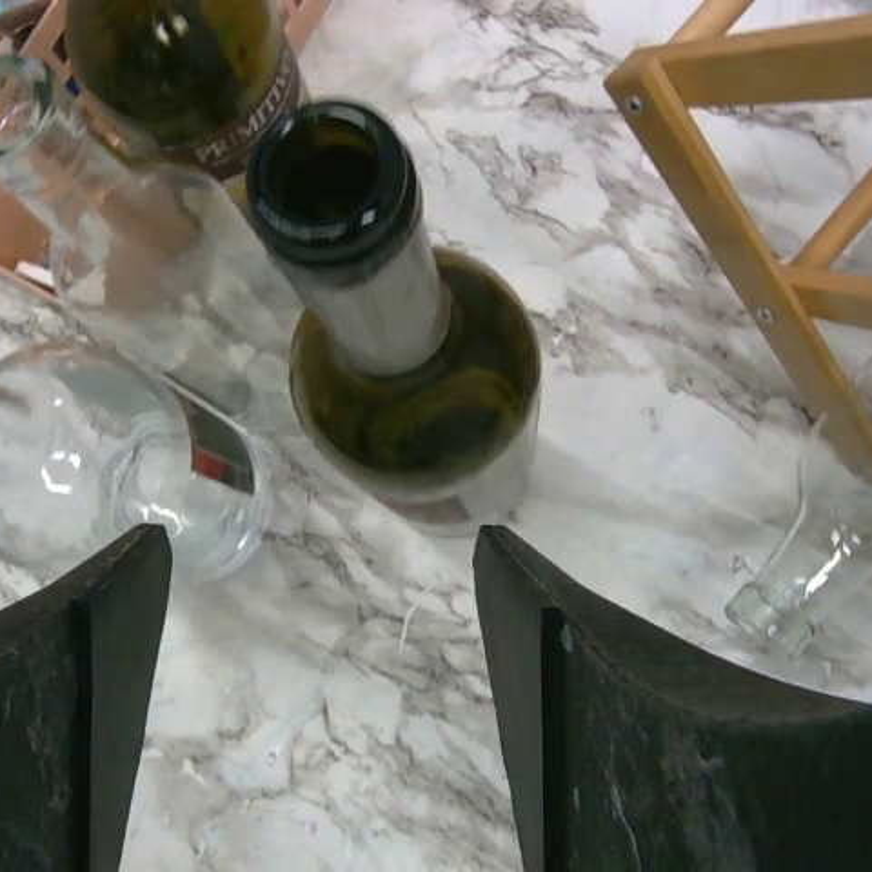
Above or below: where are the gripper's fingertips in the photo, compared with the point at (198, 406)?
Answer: In the photo, the gripper's fingertips are below the point at (198, 406).
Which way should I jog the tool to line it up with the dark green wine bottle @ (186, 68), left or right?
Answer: Should be left.
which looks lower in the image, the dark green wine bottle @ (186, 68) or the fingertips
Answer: In the image, the fingertips appear lower than the dark green wine bottle @ (186, 68).
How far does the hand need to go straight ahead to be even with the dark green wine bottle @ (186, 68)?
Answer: Around 17.7 centimeters forward.
